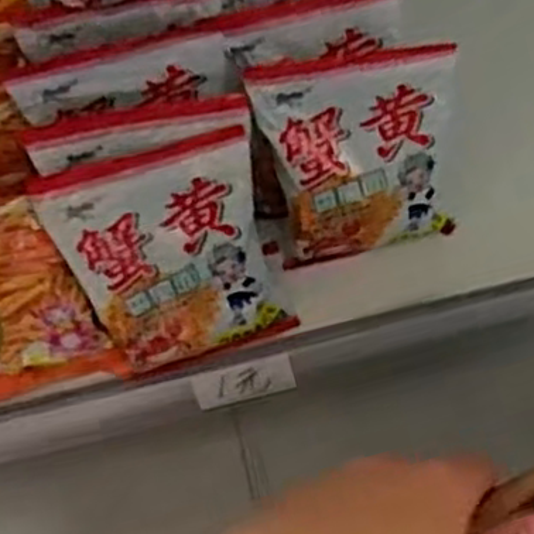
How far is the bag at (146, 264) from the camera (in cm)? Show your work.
Endpoints: (28, 200), (249, 142)
Real span ≈ 14.9 cm
Apparent span = √((249 - 28)² + (200 - 142)²) = 228 px
Focal length ≈ 940 px
Depth = focal length · real span / apparent span = 940 · 14.9 / 228 = 61.4 cm
